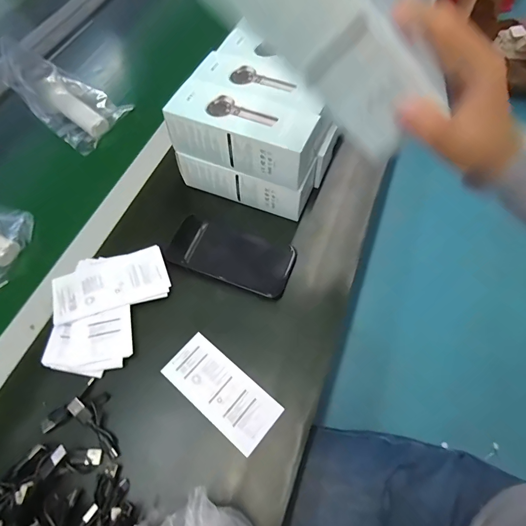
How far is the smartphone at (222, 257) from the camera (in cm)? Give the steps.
Opposite edges: (172, 237), (289, 276)
True span across the view ≈ 14.8 cm
Span in the image = √((289 - 172)² + (276 - 237)²) = 123 px
Focal length ≈ 350 px
Depth = focal length · true span / span in the image = 350 · 14.8 / 123 = 42.1 cm
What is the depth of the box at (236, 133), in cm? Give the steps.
Opposite edges: (164, 106), (315, 156)
True span across the view ≈ 18.1 cm
Span in the image = √((315 - 164)² + (156 - 106)²) = 159 px
Depth = focal length · true span / span in the image = 350 · 18.1 / 159 = 39.8 cm
